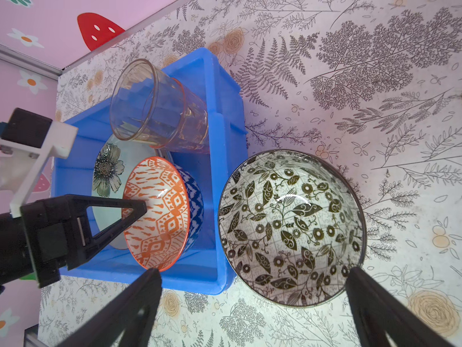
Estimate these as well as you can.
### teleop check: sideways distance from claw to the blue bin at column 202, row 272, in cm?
left by 5.5 cm

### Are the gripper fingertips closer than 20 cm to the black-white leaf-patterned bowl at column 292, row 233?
yes

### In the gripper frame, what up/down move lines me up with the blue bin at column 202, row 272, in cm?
down by 10.6 cm

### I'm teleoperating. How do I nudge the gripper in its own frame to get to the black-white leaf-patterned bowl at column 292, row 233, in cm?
right by 4.1 cm, down by 5.6 cm, forward by 8.7 cm

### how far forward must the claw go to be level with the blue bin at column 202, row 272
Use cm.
8.3 cm

